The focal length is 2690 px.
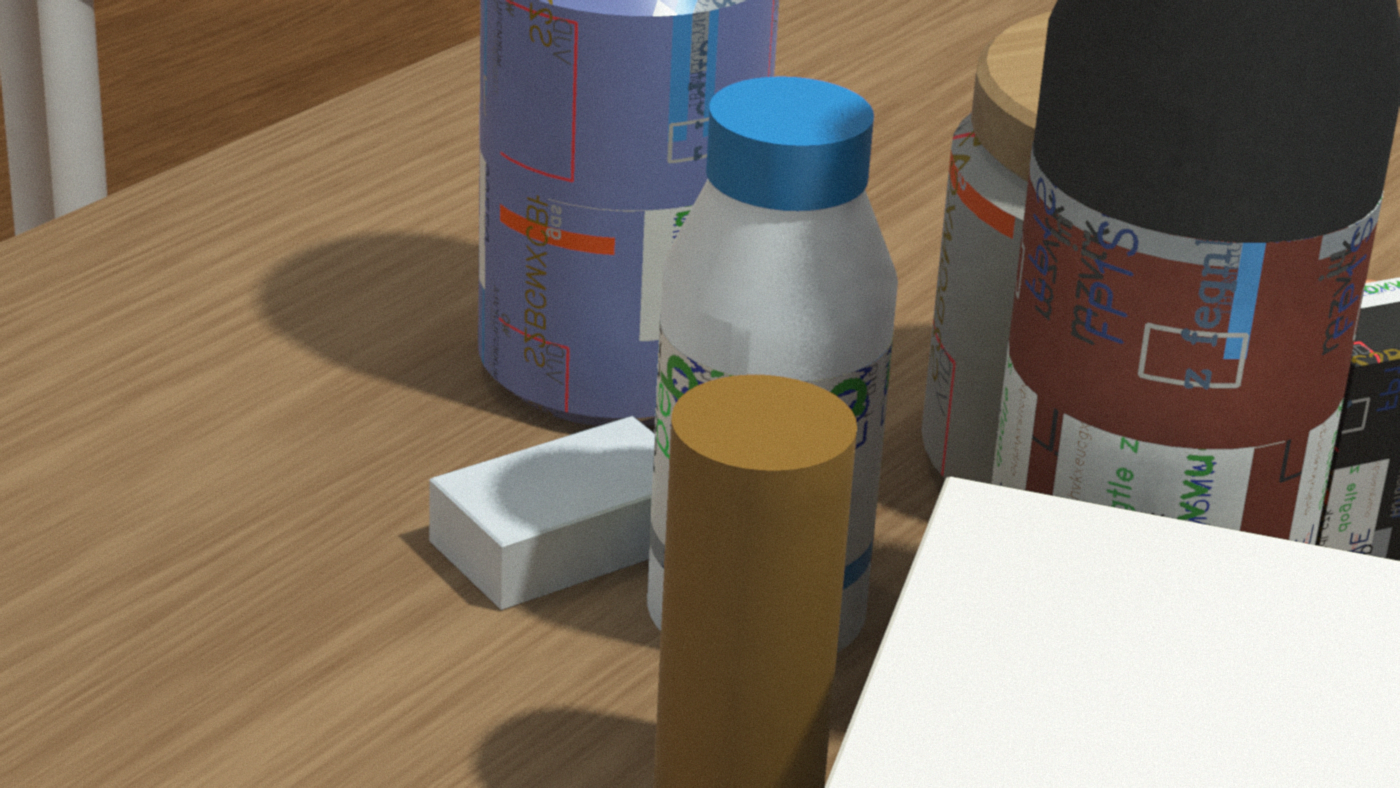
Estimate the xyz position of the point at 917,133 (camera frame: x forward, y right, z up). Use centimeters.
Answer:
(74.4, 6.0, 7.2)

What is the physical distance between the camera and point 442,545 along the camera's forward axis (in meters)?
0.553

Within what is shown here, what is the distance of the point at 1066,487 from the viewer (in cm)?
47.2

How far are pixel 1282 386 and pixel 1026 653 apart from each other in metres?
0.077

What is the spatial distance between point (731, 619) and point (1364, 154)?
13.0 cm

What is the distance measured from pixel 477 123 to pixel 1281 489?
326mm

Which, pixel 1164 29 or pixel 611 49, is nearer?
pixel 1164 29

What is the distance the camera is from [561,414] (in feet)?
1.965

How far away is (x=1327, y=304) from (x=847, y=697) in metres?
0.126

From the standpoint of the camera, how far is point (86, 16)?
1376 mm

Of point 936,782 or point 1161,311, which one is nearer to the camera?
point 936,782

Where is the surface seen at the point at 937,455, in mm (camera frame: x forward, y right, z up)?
(580, 51, -13)

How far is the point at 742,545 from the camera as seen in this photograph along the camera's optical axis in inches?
17.59

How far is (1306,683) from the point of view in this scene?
1.344ft

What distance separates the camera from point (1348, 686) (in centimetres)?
40.9

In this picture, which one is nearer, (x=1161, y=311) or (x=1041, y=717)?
(x=1041, y=717)

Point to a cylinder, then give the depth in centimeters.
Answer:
[752, 583], 45.0 centimeters

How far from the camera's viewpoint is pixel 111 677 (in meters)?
0.513
